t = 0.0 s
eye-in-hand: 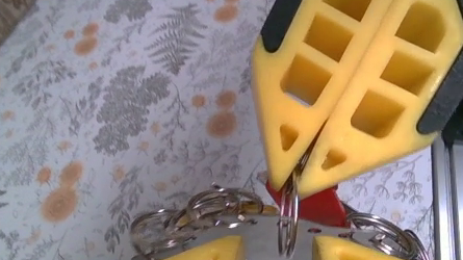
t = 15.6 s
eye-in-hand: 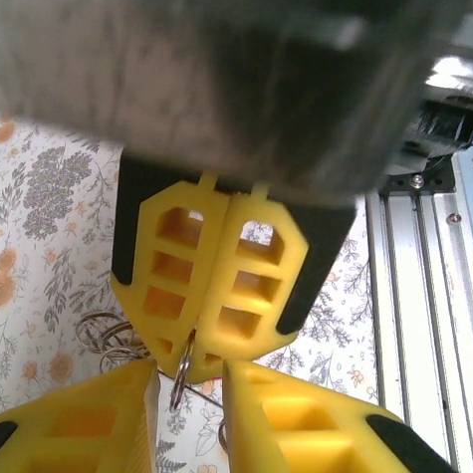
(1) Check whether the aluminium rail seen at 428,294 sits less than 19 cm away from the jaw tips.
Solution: Nope.
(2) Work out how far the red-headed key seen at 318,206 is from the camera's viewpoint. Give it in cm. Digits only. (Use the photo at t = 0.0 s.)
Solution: 11.6
